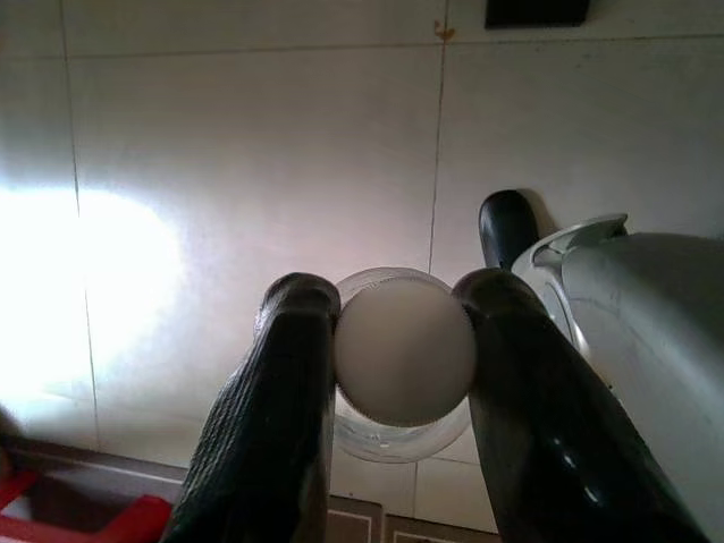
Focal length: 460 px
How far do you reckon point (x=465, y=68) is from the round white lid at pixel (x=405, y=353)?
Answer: 22.6 inches
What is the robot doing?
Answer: The gripper seems to be gripping a round object with a pale top.
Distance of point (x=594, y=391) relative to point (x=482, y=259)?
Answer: 22.6 inches
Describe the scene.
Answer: Two dark gripper fingers hold a round, pale-topped object with a clear rim below it, over a light tiled surface. A bright patch of light falls on the left, and a pale curved object with a black part sits on the right. Something red shows in the lower left corner.
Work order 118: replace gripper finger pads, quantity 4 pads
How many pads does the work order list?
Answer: 4 pads
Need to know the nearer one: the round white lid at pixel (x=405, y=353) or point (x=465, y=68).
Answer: the round white lid at pixel (x=405, y=353)
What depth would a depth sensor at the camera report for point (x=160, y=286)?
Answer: 29.7 inches
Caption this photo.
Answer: Gripper holding a round, pale-topped object
